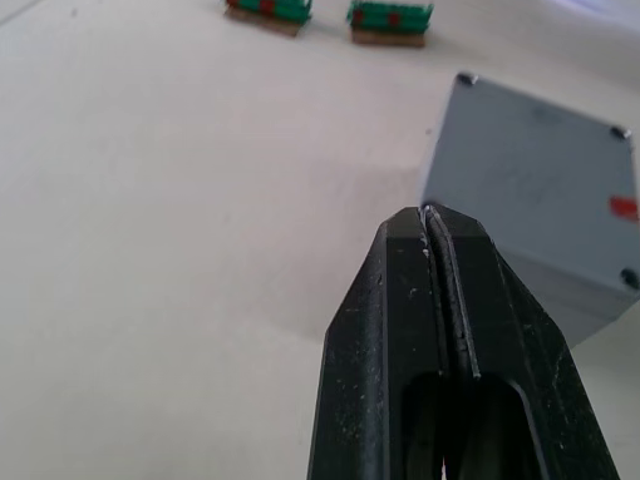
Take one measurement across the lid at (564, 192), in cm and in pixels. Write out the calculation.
True size ≈ 7.1 cm
Edges: (437, 146), (638, 219)
Size in pixels = √((638 - 437)² + (219 - 146)²) = 214 px
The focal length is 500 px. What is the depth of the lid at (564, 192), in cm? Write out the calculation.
Depth = focal length × true size / size in pixels = 500 × 7.1 / 214 = 16.6 cm
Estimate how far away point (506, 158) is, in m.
0.170
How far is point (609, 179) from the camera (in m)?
0.174
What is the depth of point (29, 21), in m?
0.241
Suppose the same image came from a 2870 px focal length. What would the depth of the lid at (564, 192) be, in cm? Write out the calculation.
Depth = focal length × true size / size in pixels = 2870 × 7.1 / 214 = 95.2 cm
